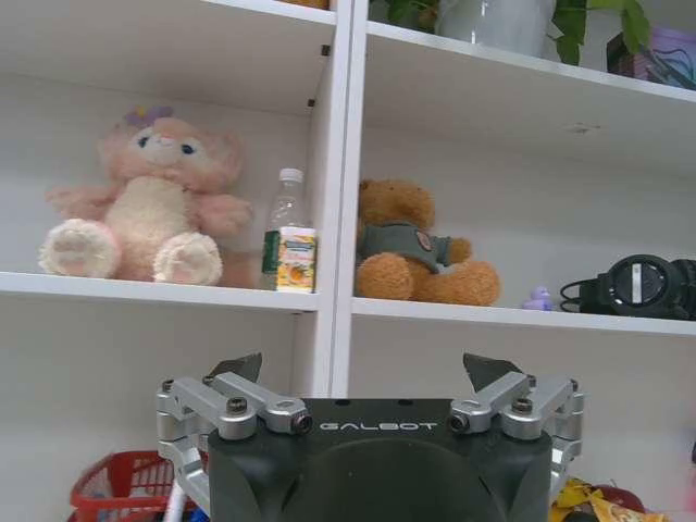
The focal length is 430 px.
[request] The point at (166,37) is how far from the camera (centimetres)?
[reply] The point at (166,37) is at a depth of 54.8 centimetres.
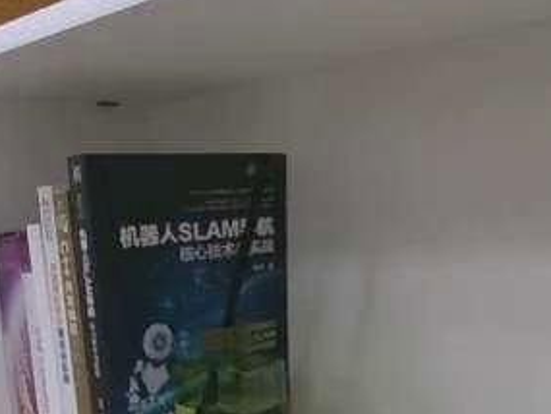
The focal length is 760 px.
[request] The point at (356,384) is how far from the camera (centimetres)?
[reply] The point at (356,384) is at a depth of 65.9 centimetres.
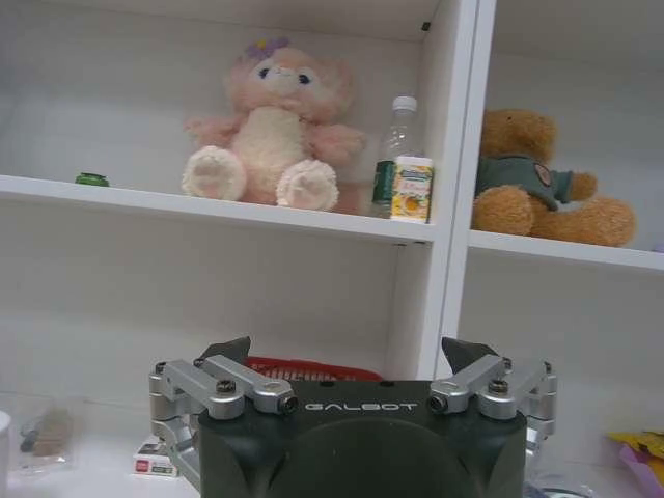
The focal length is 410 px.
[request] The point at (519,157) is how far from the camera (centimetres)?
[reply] The point at (519,157) is at a depth of 57.1 centimetres.
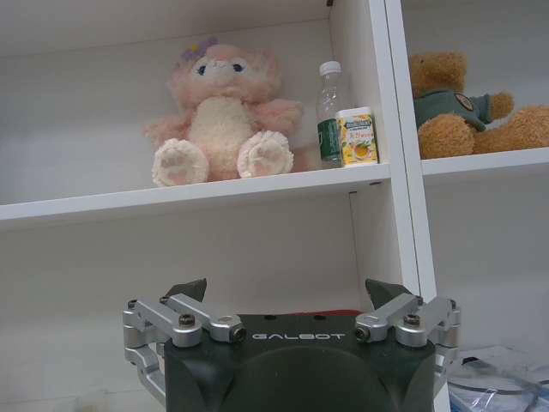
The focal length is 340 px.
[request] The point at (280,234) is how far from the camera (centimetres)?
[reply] The point at (280,234) is at a depth of 63.7 centimetres.
